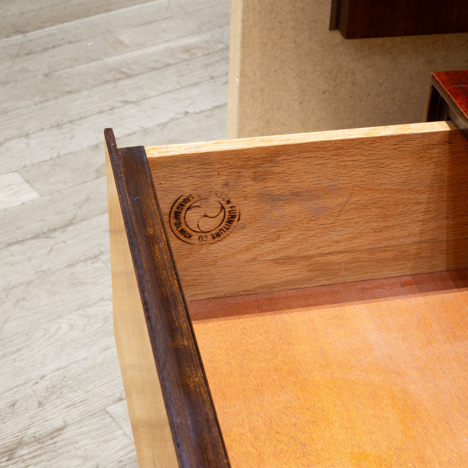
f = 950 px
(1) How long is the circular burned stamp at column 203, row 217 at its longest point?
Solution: 43 millimeters
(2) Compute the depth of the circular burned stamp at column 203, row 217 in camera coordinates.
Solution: 574 millimeters
